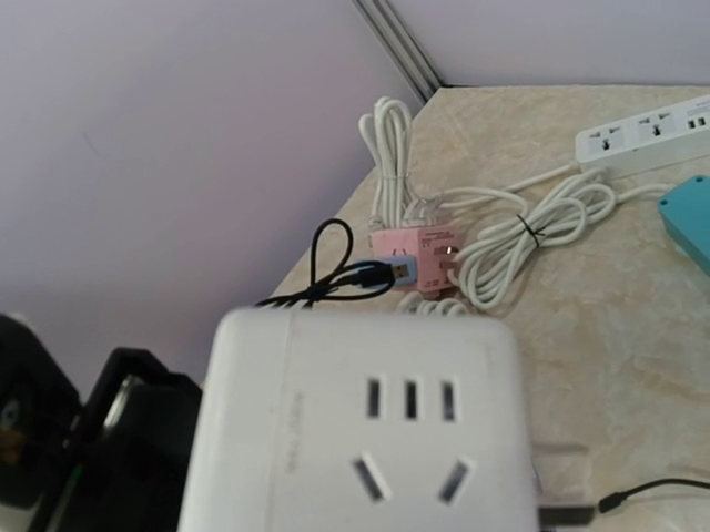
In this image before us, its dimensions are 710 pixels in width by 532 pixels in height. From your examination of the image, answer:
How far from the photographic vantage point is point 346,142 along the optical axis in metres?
0.811

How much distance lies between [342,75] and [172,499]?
70.2cm

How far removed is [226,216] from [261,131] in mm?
121

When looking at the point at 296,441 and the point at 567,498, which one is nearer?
the point at 296,441

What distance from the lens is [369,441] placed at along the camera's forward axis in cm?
8.4

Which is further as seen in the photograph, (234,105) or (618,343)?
(234,105)

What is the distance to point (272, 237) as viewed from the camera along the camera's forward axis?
773 mm

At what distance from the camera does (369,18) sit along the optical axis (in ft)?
2.560

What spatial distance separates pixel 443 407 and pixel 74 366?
66.8 centimetres

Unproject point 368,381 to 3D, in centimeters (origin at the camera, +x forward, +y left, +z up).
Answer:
(9.3, -0.3, -1.9)

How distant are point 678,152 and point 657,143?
2.3cm

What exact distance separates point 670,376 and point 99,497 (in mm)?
370

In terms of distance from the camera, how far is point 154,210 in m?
0.671

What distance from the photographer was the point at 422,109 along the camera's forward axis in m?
0.873

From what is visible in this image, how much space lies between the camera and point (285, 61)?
729mm

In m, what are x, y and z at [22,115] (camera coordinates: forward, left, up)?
(0.559, 0.359, 0.166)

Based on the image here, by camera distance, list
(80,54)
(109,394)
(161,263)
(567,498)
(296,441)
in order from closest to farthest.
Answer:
(296,441), (109,394), (567,498), (80,54), (161,263)

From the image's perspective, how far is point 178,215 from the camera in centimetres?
68.9

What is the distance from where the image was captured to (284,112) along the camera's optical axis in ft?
2.442

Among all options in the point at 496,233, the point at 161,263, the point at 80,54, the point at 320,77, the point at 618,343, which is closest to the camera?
the point at 618,343

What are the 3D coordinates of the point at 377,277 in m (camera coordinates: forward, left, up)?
(0.455, -0.023, -0.009)

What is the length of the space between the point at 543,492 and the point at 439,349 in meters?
0.332

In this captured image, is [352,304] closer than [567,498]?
No
